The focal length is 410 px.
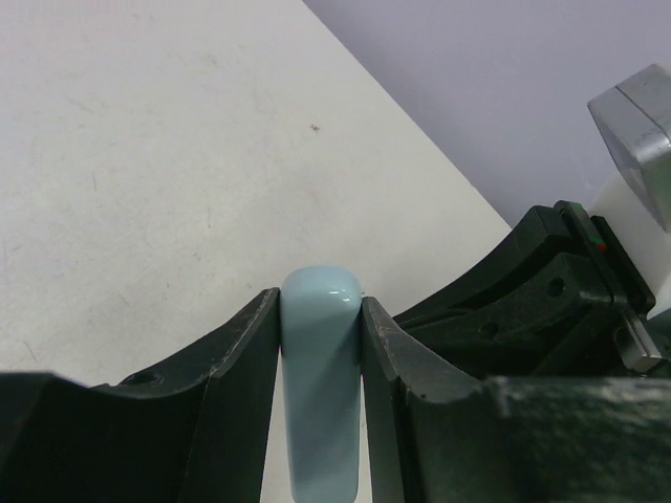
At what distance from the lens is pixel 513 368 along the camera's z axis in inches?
7.02

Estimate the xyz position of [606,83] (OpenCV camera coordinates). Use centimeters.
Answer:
(34.6, -21.9, 51.7)

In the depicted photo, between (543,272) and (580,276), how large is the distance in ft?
0.05

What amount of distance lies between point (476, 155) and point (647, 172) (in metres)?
0.57

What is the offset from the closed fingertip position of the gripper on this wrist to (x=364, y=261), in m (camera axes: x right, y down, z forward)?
(0.040, -0.011, 0.315)

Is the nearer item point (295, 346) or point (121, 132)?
point (295, 346)

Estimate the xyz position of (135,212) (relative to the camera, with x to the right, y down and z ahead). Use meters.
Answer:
(-0.172, -0.038, 0.357)

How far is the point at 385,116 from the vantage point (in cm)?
60.5

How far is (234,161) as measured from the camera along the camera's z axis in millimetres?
433

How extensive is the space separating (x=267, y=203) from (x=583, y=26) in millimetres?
440

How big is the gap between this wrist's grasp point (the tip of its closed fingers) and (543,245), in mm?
93

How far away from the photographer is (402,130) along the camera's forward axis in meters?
0.61

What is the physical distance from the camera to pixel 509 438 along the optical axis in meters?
0.03

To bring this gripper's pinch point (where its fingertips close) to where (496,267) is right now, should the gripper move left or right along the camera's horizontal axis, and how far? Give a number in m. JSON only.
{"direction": "right", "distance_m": 0.077}

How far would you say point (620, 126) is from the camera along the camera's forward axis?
5.05 inches

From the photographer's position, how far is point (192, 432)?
6.2 centimetres

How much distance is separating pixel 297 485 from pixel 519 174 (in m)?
0.61

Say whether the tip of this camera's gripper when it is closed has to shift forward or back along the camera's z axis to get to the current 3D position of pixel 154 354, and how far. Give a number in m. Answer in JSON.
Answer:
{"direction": "forward", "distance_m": 0.167}

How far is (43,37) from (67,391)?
0.48m

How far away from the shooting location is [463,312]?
188mm

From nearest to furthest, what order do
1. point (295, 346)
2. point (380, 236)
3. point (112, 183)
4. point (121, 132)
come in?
point (295, 346) < point (112, 183) < point (121, 132) < point (380, 236)

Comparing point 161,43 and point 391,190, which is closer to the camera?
point 161,43

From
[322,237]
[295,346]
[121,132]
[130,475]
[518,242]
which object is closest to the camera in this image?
[130,475]

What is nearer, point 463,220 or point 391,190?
point 391,190

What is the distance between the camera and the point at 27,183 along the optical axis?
32.3cm

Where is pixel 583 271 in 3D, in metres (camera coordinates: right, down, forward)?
(0.090, 0.006, 0.146)

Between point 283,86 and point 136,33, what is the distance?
0.17 metres
